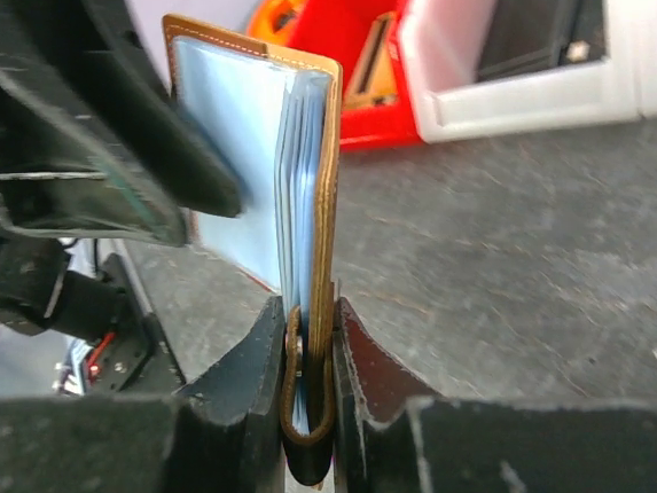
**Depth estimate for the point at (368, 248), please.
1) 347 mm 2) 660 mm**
1)

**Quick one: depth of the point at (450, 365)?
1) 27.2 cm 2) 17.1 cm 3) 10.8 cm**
1)

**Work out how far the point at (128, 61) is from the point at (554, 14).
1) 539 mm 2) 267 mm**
2)

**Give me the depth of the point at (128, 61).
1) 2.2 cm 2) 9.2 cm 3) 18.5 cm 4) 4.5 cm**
3)

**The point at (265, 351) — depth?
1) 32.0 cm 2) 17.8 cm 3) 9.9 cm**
3)

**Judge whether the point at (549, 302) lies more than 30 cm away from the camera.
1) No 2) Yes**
1)

